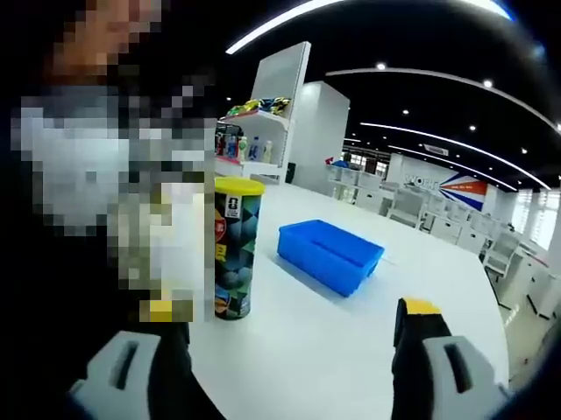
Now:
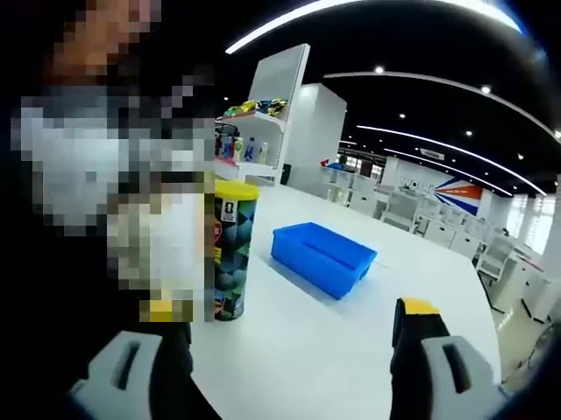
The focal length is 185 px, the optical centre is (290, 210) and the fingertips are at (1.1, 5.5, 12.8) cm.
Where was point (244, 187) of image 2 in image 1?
[248, 182]
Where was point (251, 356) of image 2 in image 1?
[257, 356]
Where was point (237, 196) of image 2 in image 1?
[242, 191]
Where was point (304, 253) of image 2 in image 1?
[311, 251]
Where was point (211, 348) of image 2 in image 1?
[216, 348]
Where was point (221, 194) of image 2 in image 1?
[224, 190]
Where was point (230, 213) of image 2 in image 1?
[234, 208]
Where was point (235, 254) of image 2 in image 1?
[240, 251]
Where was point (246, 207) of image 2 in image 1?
[251, 203]
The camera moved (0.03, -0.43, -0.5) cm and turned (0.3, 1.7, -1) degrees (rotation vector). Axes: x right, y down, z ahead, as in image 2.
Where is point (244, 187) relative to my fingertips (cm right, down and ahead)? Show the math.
Same point in image 1: (248, 182)
Lens distortion: small
Corrected for the turn = (248, 182) rotated by (-0.3, -1.7, 1) degrees = (243, 182)
Shift in y = 182 − 187 = -5 px, too small to triangulate
Estimated depth ≈ 22.1 cm
Right of the camera ≈ -5.7 cm
Down from the camera ≈ -2.9 cm
From the fingertips = (right, down, depth) − fingertips = (-5.7, -2.9, 22.1) − (1.1, 5.5, 12.8) = (-6.8, -8.4, 9.3) cm
Would closing now pinch that exact spot? no
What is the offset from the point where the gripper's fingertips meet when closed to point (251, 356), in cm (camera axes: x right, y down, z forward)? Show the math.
Same point in image 1: (257, 356)
Lens distortion: too large to triangulate
Estimated depth ≈ 19.2 cm
Right of the camera ≈ -5.4 cm
Down from the camera ≈ 20.2 cm
From the fingertips = (right, down, depth) − fingertips = (-5.4, 20.2, 19.2) − (1.1, 5.5, 12.8) = (-6.5, 14.7, 6.4) cm
Would closing now pinch that exact spot? no
